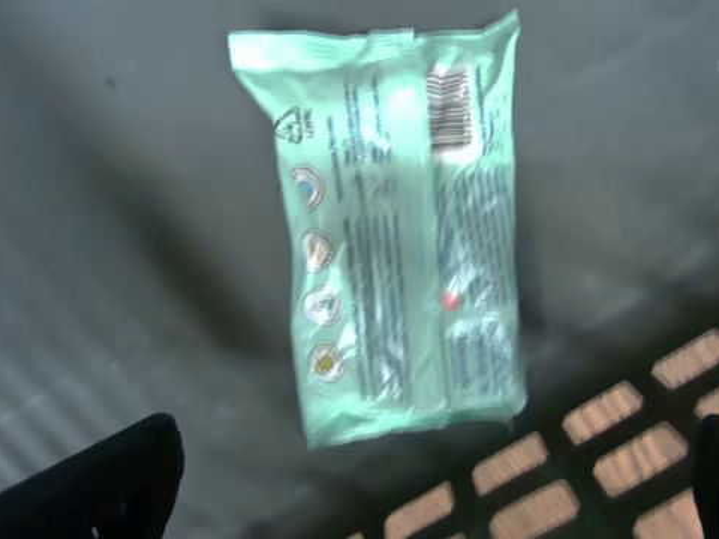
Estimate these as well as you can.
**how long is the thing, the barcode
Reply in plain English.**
23mm, roughly.

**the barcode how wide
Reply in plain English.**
It's about 13mm across.

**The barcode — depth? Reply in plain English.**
Roughly 143mm from the viewpoint.

